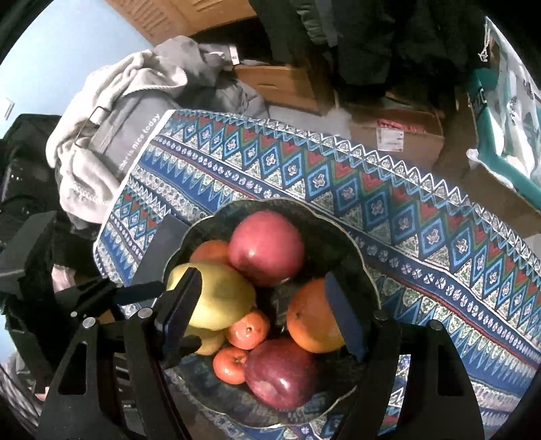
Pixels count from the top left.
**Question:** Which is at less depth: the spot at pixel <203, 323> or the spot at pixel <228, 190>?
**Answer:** The spot at pixel <203, 323> is nearer.

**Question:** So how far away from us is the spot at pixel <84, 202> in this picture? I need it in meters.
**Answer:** Maybe 0.356 m.

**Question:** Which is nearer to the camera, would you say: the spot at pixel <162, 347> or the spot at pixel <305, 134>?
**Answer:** That would be the spot at pixel <162, 347>.

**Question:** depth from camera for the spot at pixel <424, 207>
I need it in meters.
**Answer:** 0.167 m or so.

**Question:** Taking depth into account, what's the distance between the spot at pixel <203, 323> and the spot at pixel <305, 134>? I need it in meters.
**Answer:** It's about 0.233 m.

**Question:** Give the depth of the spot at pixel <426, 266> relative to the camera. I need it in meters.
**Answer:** Approximately 0.149 m.

